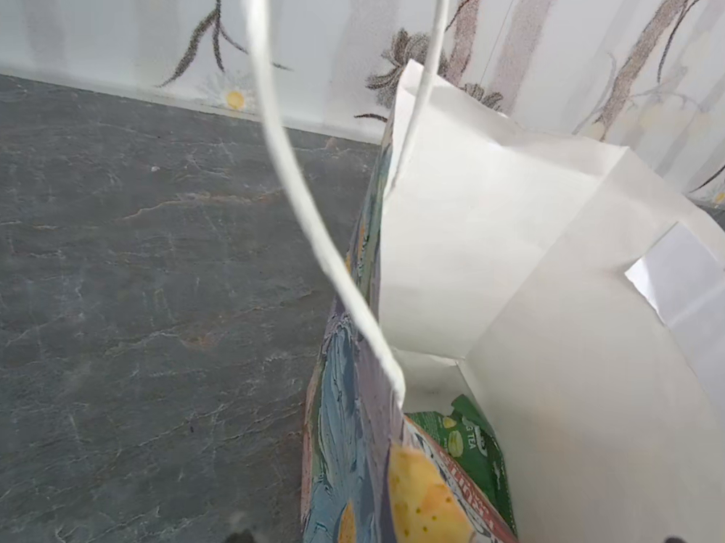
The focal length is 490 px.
depth offset the green packet at (470, 448) relative to point (424, 226):
3.7 inches.
depth offset point (588, 369) relative to point (617, 198):
1.6 inches.
depth offset point (290, 436) relative to point (335, 502):
7.0 inches.
depth offset point (108, 468) relative to point (646, 457):
4.8 inches.
est. distance point (108, 468) to the green packet at (470, 448):
9.2 inches.
